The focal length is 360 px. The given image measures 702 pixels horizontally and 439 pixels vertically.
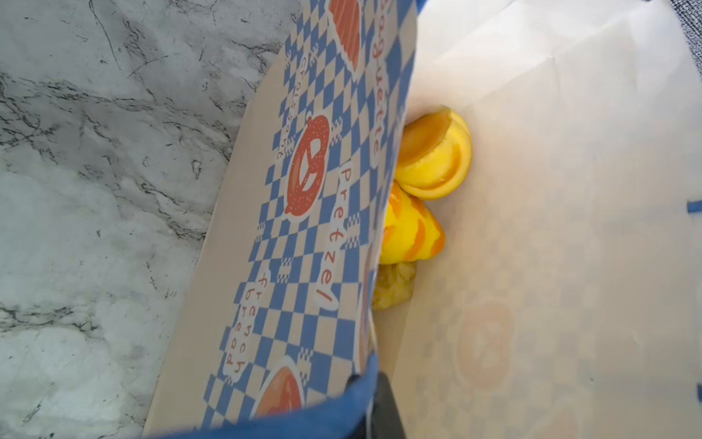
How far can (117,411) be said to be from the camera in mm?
258

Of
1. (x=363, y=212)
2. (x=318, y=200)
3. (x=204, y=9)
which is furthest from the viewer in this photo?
(x=204, y=9)

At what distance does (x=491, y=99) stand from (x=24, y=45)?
35.3 centimetres

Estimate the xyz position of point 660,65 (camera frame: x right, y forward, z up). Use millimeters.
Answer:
(175, 191, 82)

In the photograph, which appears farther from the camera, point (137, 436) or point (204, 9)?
point (204, 9)

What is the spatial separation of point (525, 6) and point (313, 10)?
4.47 inches

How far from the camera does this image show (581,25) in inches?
7.79

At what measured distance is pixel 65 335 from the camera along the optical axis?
0.822 ft

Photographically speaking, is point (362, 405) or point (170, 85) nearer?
point (362, 405)

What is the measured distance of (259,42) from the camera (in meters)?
0.348

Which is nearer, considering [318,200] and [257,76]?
[318,200]

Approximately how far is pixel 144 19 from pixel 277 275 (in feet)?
0.898

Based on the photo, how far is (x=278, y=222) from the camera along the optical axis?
6.95 inches

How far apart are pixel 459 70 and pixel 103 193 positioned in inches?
10.85

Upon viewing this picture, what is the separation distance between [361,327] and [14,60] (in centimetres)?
32.2

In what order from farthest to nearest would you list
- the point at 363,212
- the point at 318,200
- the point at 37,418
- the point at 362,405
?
1. the point at 37,418
2. the point at 318,200
3. the point at 363,212
4. the point at 362,405

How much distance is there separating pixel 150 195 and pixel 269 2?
0.730 feet

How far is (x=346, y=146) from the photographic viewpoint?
5.09 inches

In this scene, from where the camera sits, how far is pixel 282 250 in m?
0.162

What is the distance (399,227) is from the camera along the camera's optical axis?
26.5cm

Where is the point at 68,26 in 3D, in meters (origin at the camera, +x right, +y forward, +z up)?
(-0.222, 0.274, 0.142)

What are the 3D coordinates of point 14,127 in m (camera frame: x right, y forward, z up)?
(-0.236, 0.251, 0.061)

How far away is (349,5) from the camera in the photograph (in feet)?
0.454
